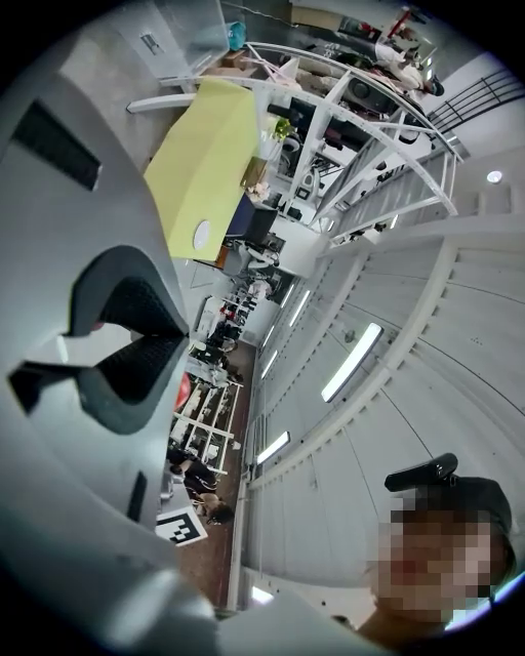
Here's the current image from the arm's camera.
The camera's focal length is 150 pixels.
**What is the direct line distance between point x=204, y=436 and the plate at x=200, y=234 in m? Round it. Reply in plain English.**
They're about 4.5 m apart.

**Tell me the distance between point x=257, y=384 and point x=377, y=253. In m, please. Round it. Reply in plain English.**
I'd say 5.1 m.

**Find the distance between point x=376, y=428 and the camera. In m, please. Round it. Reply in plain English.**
Approximately 1.4 m.

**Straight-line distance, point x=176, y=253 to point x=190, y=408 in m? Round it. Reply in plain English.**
Somewhere around 4.3 m.

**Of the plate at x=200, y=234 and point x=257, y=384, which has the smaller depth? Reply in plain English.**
I'd say the plate at x=200, y=234.

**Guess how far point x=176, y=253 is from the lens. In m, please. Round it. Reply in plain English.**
Roughly 0.6 m.

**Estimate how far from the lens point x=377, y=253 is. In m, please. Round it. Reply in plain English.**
I'd say 2.5 m.

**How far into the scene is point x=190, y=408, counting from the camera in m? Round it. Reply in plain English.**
The depth is 3.7 m.

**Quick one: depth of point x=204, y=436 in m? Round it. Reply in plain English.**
The depth is 3.5 m.

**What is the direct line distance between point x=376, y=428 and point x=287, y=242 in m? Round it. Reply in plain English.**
Straight line: 5.8 m.

